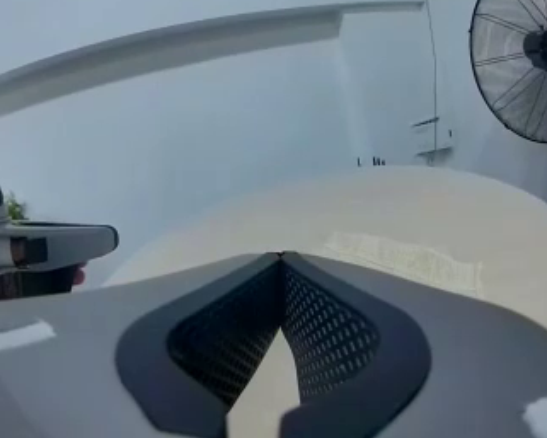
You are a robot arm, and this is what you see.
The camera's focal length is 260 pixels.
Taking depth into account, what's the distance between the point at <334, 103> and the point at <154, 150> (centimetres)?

98.3 cm

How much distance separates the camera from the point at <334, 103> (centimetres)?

129.1 cm

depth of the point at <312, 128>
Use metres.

1.310 m

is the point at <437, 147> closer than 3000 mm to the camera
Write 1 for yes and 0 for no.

1

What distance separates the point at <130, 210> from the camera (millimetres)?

1204 mm

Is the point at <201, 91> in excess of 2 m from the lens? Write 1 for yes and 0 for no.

0

